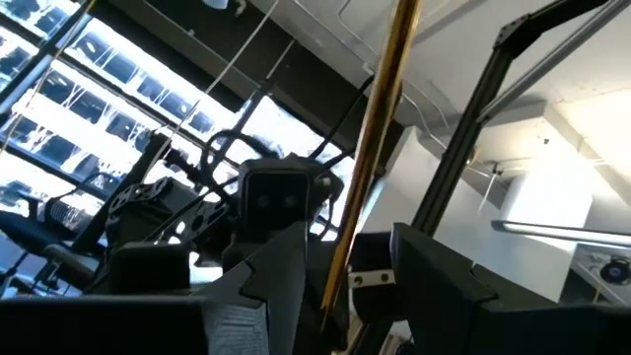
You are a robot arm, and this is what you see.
(1) distance from the point at 439,108 to the point at 23,168?
1. 2.58m
2. 3.73m
Solution: 2
(2) distance from the point at 93,208 to the point at 324,93?
1. 2.43m
2. 1.45m
3. 6.79m
4. 4.06m
Solution: 1
(3) distance from the point at 247,69 to the point at 18,178?
1. 2.13m
2. 1.24m
3. 0.72m
4. 0.42m
Solution: 1
(4) Depth to the point at 18,178, please.
1. 2.55m
2. 1.19m
Solution: 1
(5) Is the point at 93,208 at a shallower depth than the point at 324,93?
1. Yes
2. No
Solution: 1
(6) Please report the distance between the lens and the point at 247,69.
1. 1.69m
2. 0.90m
3. 3.17m
4. 0.48m
Solution: 3
